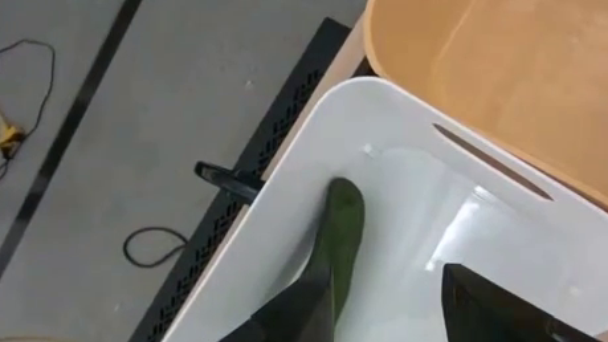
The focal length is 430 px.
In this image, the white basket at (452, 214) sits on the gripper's right.
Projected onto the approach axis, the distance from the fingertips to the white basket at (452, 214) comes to 123 millimetres.
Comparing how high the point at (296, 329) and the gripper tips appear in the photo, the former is lower.
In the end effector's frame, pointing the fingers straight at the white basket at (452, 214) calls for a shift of 46 millimetres right and 26 millimetres down.
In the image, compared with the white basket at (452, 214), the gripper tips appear lower.
